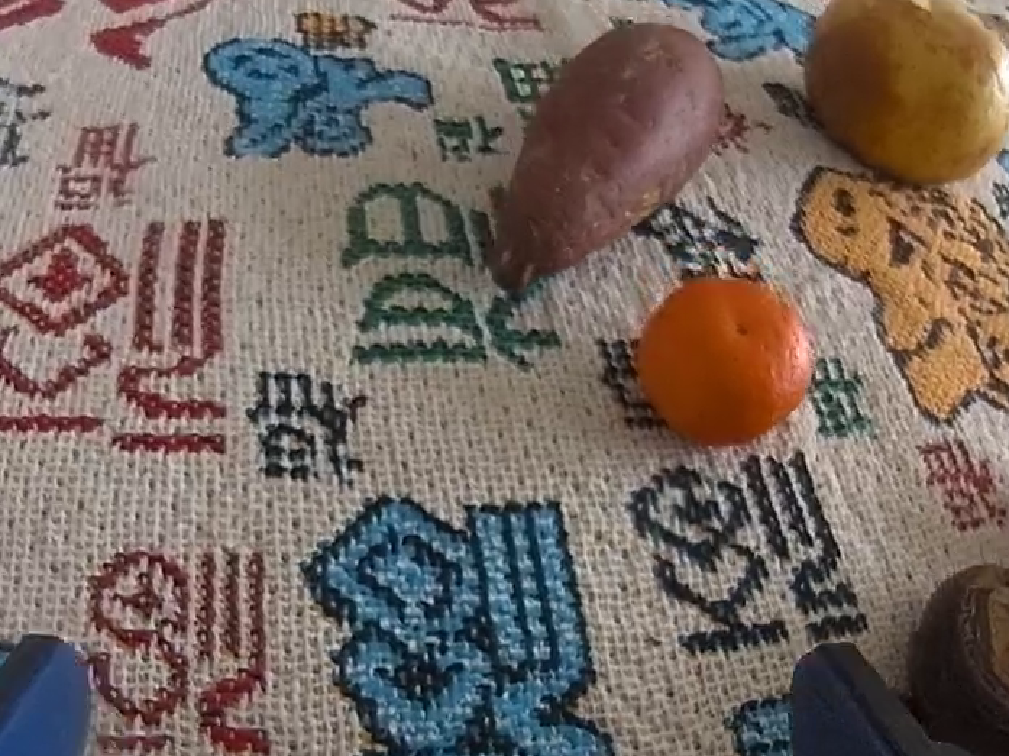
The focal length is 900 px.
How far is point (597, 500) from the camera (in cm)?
15.8
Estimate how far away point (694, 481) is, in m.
0.163
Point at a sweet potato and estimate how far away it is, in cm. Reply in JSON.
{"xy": [627, 120], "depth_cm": 17.9}
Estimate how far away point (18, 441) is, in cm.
14.9
